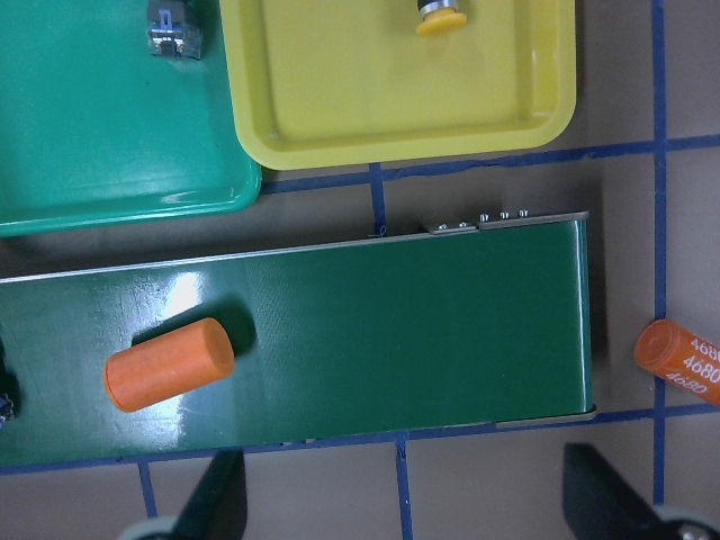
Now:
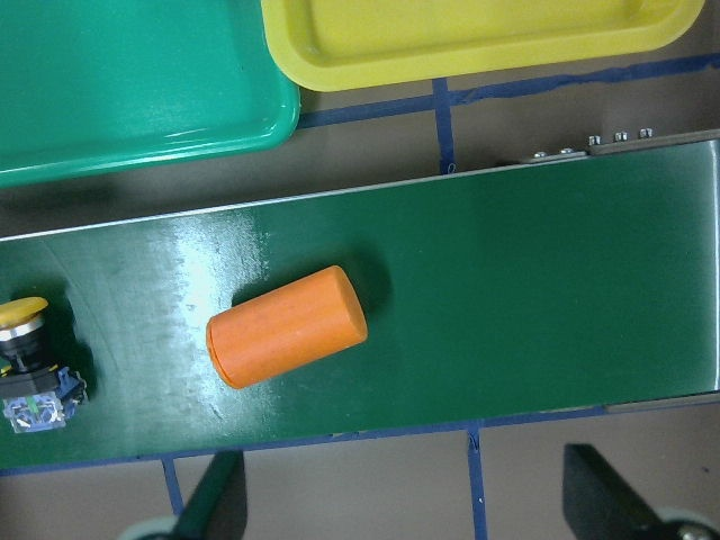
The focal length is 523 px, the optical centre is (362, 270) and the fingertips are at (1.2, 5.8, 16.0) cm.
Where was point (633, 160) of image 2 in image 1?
[512, 234]
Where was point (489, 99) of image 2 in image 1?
[413, 177]
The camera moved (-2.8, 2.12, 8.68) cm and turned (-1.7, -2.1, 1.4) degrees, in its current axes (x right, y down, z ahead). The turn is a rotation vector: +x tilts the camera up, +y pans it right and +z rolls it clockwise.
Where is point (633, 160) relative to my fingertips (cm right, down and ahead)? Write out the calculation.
Match in image 1: (512, 234)
Lens distortion: small
Without the rotation = (512, 234) rotated by (1.7, 2.1, -1.4) degrees = (532, 214)
Disparity in x = 532 - 633 = -101 px
Pixels from centre = 532 - 362 = 170 px
Depth = (focal length · move right - pixels from centre · move ahead) / disparity = (523 · (-2.8) - 170 · 8.68) / (-101) = (-1464.4 - 1475.6) / (-101) = -2940 / (-101) = 29.1 cm
Right of the camera = (x - centre x) · depth / focal length = (633 - 362) · 29.1 / 523 = 15.1 cm
Down from the camera = (y - centre y) · depth / focal length = (160 - 270) · 29.1 / 523 = -6.1 cm
Offset = (right, down, depth) - fingertips = (15.1, -6.1, 29.1) - (1.2, 5.8, 16.0) = (13.9, -11.9, 13.1) cm
Is that point where the fingertips would close? no
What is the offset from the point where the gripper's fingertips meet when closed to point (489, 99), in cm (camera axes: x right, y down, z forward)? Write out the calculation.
Match in image 1: (413, 177)
Lens distortion: small
Without the rotation = (413, 177) rotated by (1.7, 2.1, -1.4) degrees = (430, 159)
Disparity in y = 159 - 99 = 60 px
Pixels from centre = 159 - 270 = -111 px
Depth = (focal length · move down - pixels from centre · move ahead) / disparity = (523 · 2.12 - (-111) · 8.68) / 60 = (1108.76 - (-963.48)) / 60 = 2072.24 / 60 = 34.5 cm
Right of the camera = (x - centre x) · depth / focal length = (489 - 362) · 34.5 / 523 = 8.4 cm
Down from the camera = (y - centre y) · depth / focal length = (99 - 270) · 34.5 / 523 = -11.3 cm
Offset = (right, down, depth) - fingertips = (8.4, -11.3, 34.5) - (1.2, 5.8, 16.0) = (7.2, -17.1, 18.5) cm
Is that point where the fingertips would close? no
